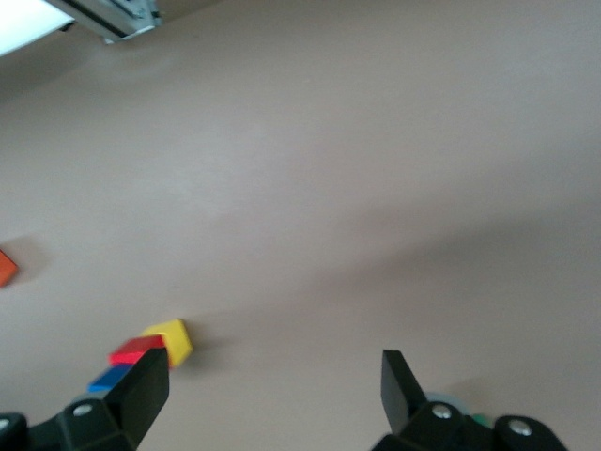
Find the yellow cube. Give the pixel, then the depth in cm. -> (175, 339), 50.0 cm
